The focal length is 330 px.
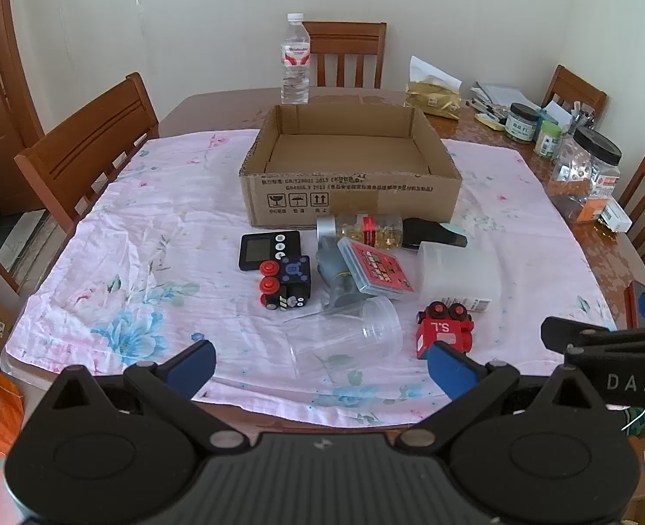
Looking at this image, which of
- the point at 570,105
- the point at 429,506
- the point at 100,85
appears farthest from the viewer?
the point at 100,85

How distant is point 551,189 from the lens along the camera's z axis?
444mm

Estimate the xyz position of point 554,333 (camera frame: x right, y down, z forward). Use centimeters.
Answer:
(12.2, 3.7, 13.5)

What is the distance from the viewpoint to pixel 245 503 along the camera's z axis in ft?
0.13

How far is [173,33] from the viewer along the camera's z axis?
108.7cm

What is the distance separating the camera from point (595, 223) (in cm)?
41.5

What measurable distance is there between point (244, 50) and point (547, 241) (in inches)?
54.43

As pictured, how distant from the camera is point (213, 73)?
1257mm

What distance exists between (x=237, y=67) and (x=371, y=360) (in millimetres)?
1439

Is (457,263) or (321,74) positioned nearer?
(457,263)

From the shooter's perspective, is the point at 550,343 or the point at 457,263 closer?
the point at 550,343

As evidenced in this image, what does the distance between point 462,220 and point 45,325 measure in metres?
0.55

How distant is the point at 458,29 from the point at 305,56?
101.7cm

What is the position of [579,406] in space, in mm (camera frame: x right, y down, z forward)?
(72, 40, 62)

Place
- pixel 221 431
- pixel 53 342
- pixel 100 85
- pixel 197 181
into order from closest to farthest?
pixel 221 431, pixel 53 342, pixel 197 181, pixel 100 85

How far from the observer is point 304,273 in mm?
306

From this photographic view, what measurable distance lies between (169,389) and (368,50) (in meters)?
1.43

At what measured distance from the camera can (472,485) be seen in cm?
4.2

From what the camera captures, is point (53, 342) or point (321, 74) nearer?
point (53, 342)

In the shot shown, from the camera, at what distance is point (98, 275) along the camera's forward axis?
334 mm

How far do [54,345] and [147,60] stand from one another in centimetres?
149.3

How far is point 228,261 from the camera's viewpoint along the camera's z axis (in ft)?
1.15

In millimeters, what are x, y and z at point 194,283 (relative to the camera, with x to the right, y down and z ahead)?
(-137, 22, 330)
